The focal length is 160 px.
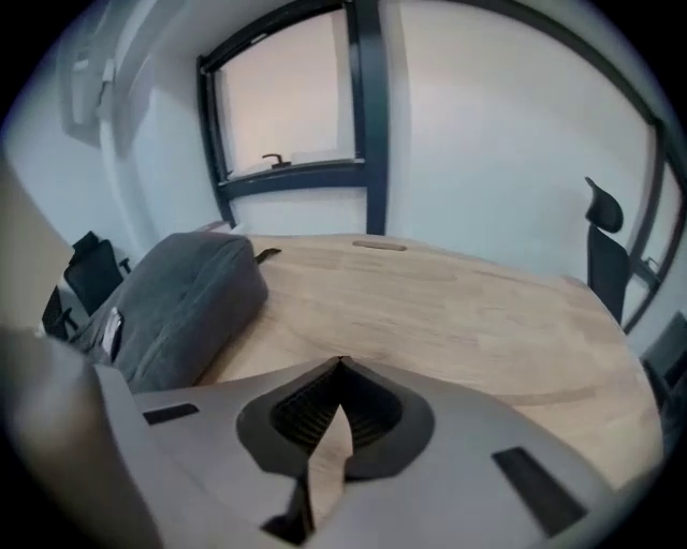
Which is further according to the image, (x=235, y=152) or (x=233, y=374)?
(x=235, y=152)

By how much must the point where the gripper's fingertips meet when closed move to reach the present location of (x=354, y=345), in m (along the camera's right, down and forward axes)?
(0.019, 0.020, 0.057)

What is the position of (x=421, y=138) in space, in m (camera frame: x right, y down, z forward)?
(0.264, -0.470, 0.420)

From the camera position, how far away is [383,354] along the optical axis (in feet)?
0.503

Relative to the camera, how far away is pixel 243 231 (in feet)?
2.911

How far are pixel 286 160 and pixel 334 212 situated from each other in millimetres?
343

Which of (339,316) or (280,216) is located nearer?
(339,316)

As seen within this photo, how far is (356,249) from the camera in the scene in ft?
1.131

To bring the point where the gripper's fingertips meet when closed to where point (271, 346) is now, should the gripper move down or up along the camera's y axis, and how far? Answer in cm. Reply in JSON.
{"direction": "down", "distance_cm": 2.4}

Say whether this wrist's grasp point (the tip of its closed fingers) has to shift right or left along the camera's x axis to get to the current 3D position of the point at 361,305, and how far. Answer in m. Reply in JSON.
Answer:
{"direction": "right", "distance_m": 0.031}

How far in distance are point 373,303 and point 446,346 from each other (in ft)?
0.337

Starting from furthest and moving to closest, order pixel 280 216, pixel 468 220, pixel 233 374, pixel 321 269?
1. pixel 280 216
2. pixel 468 220
3. pixel 321 269
4. pixel 233 374

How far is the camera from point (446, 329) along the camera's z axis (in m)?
0.170

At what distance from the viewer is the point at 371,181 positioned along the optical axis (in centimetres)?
50.5

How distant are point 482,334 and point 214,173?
1216 millimetres

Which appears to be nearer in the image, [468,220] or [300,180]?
[468,220]

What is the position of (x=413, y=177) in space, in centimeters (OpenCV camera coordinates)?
(25.1, -35.6, 49.9)

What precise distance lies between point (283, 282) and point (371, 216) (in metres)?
0.448

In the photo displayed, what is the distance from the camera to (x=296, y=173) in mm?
601

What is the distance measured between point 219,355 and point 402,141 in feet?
2.357

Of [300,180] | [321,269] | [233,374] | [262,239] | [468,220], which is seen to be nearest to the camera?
[233,374]

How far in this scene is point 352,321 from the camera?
191 millimetres

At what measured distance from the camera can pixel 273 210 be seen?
0.765 m

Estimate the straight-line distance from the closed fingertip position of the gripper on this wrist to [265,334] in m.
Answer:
0.111

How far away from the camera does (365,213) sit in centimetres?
63.9

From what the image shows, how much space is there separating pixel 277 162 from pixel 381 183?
20.14 inches

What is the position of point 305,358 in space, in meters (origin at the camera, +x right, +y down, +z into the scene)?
(-0.039, 0.083, 0.153)
